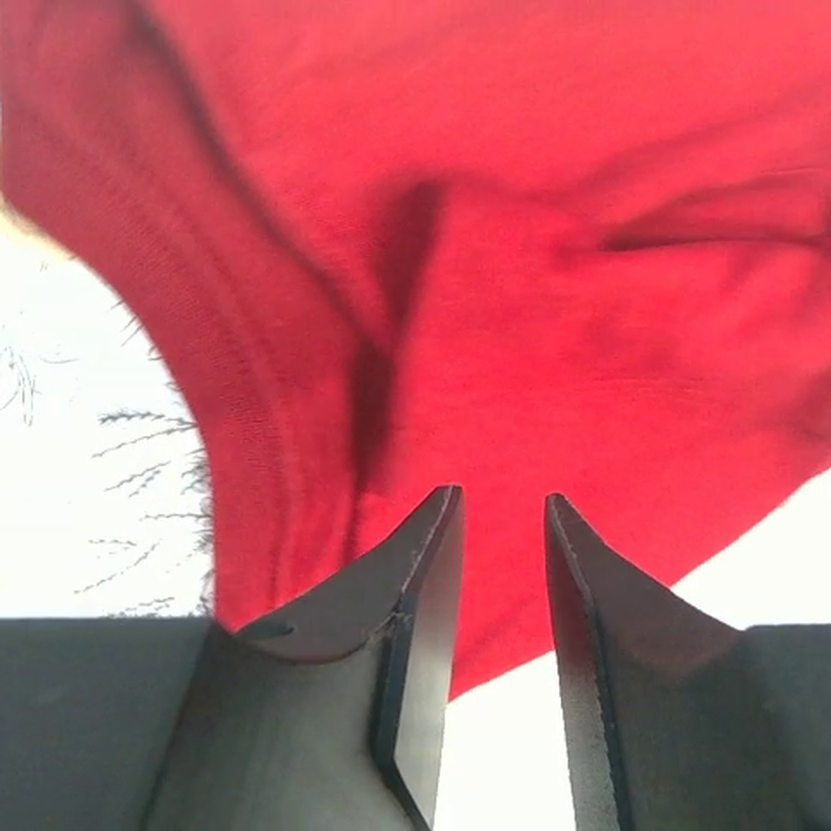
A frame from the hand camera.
- the red cloth at 643,260 left or right of hand: Right
- the red cloth at 643,260 range from camera: 20.8 centimetres
